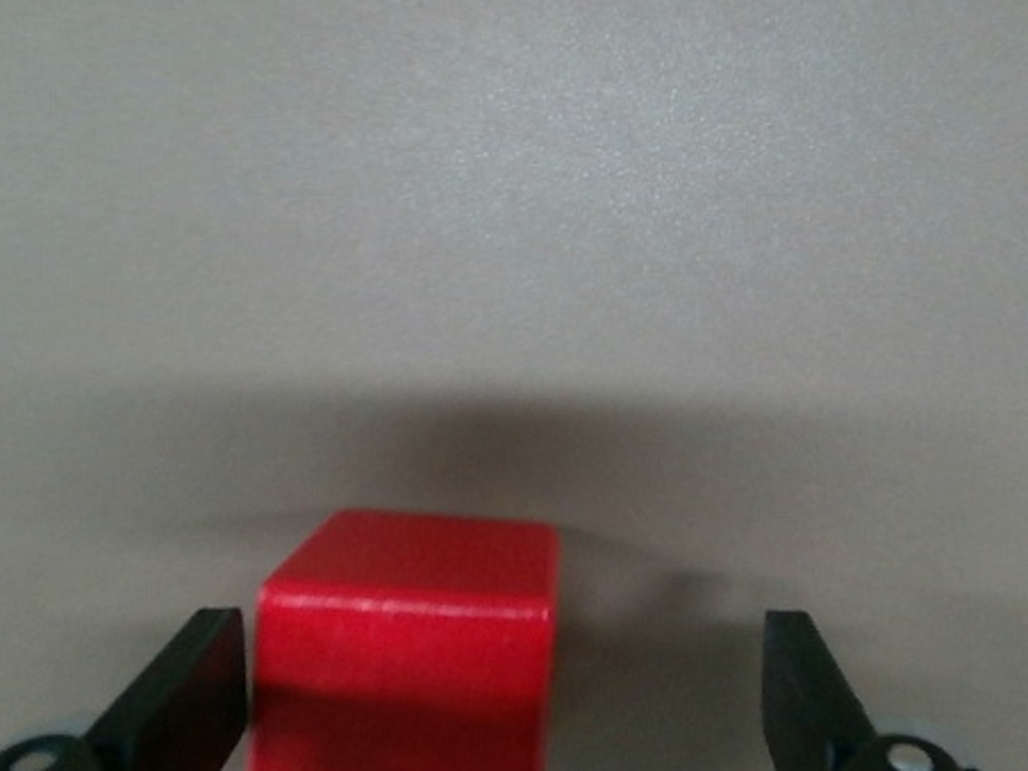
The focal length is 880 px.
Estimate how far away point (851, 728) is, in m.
0.115
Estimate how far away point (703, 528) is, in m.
0.189
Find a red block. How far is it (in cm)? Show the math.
Position in the image: (405, 628)
Opposite edges: (256, 669), (547, 686)
Size in pixels = √((547 - 256)² + (686 - 669)²) = 291 px
Real size ≈ 4.8 cm
Distance = focal length · real size / size in pixels = 880 · 4.8 / 291 = 14.5 cm
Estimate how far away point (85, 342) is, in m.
0.187
